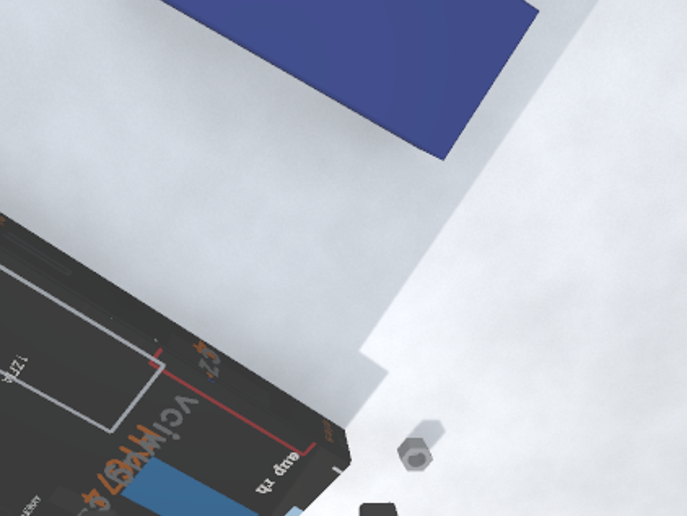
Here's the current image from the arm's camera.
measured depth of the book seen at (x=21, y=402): 17 cm.
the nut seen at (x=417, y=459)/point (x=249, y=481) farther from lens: The nut seen at (x=417, y=459).
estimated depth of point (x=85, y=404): 18 cm.
